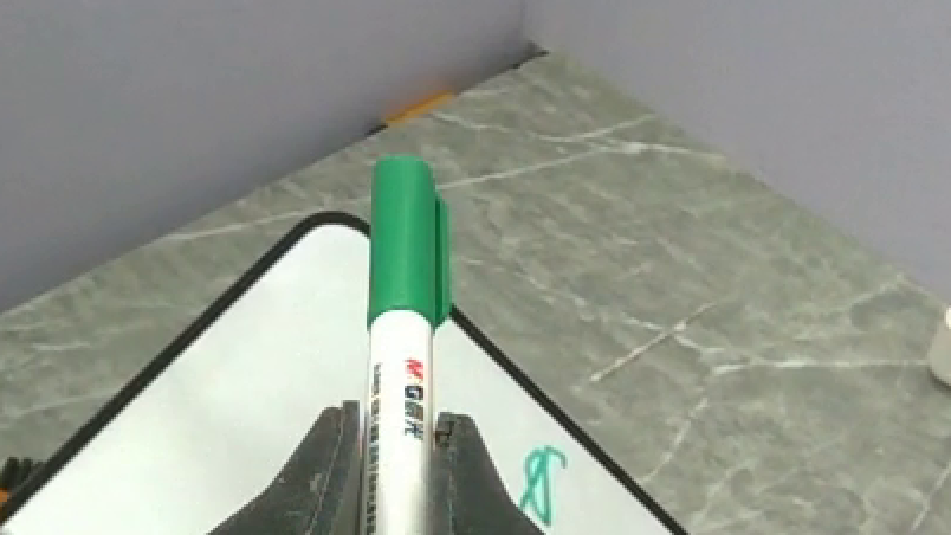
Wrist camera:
Pick the green marker cap @ x=405, y=223 as your reference: is the whiteboard @ x=197, y=432 to the left or to the right in the frame? -> Left.
Which way, up or down in the image, would the green marker cap @ x=405, y=223 have to slide to end up at the whiteboard @ x=197, y=432? -> Down.
Which way, closer to the camera or farther from it, must the green marker cap @ x=405, y=223 be carried to arrive at the whiteboard @ x=197, y=432? -> Farther.
